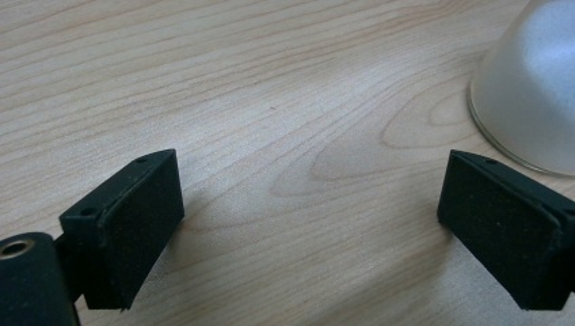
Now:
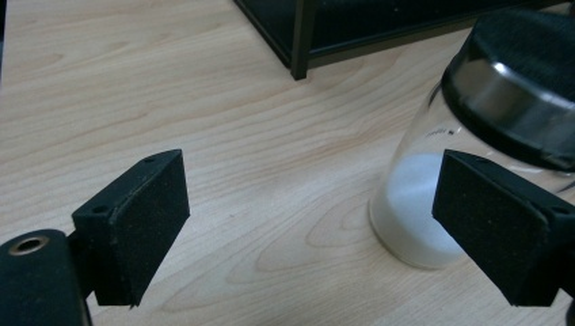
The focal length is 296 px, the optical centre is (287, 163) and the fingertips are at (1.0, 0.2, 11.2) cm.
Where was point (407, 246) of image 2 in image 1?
[542, 143]
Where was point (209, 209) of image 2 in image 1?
[240, 100]
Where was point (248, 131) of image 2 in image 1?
[287, 1]
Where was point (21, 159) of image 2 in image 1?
out of view
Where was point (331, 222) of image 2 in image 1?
[414, 115]
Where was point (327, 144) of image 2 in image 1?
[400, 16]
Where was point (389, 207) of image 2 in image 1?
[528, 76]
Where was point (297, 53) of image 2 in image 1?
out of view
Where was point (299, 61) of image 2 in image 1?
out of view
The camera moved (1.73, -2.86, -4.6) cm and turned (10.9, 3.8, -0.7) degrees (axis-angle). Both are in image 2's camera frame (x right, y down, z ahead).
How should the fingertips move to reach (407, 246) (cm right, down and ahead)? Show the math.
Match in image 1: (542, 143)
Lens distortion: small
Without the rotation = (542, 143) rotated by (-10.9, -3.8, 0.7) degrees = (511, 202)
Shift in x = 511 - 407 = 104 px
Pixels from centre = 511 - 287 = 224 px
Depth = (focal length × move right - pixels from centre × move ahead) / shift = (296 × 1.73 - 224 × (-4.6)) / 104 = (512.08 - (-1030.4)) / 104 = 1542.48 / 104 = 14.8 cm
Right of the camera = (x - centre x) × depth / focal length = (407 - 287) × 14.8 / 296 = 6.0 cm
Down from the camera = (y - centre y) × depth / focal length = (246 - 163) × 14.8 / 296 = 4.2 cm
From the fingertips = (right, down, depth) - fingertips = (6.0, 4.2, 14.8) - (1.0, 0.2, 11.2) = (5.0, 4.0, 3.6) cm
Between the fingers? no
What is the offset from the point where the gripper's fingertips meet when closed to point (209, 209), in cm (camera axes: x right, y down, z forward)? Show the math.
Match in image 1: (240, 100)
Lens distortion: small
Without the rotation = (240, 100) rotated by (-10.9, -3.8, 0.7) degrees = (221, 156)
Shift in y = 156 - 209 = -53 px
Pixels from centre = 156 - 163 = -7 px
Depth = (focal length × move down - pixels from centre × move ahead) / shift = (296 × (-2.86) - (-7) × (-4.6)) / (-53) = (-846.56 - 32.2) / (-53) = -878.76 / (-53) = 16.6 cm
Right of the camera = (x - centre x) × depth / focal length = (209 - 287) × 16.6 / 296 = -4.4 cm
Down from the camera = (y - centre y) × depth / focal length = (209 - 163) × 16.6 / 296 = 2.6 cm
From the fingertips = (right, down, depth) - fingertips = (-4.4, 2.6, 16.6) - (1.0, 0.2, 11.2) = (-5.4, 2.4, 5.4) cm
Between the fingers? no
